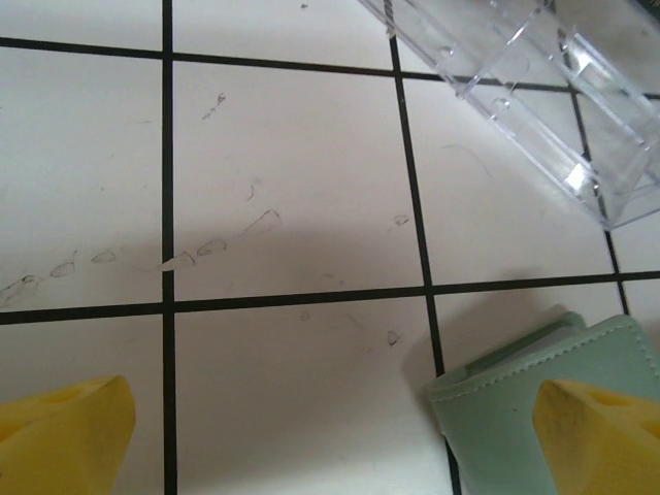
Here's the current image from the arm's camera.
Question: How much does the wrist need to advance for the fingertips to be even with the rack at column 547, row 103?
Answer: 15 cm

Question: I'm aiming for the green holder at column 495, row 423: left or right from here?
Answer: Right

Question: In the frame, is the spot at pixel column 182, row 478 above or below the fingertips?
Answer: Below

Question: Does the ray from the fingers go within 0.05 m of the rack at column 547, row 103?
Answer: No

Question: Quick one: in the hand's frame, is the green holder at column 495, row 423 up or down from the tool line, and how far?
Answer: 4 cm down

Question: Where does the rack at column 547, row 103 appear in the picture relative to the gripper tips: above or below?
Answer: Above

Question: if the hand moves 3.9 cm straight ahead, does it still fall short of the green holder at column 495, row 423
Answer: No

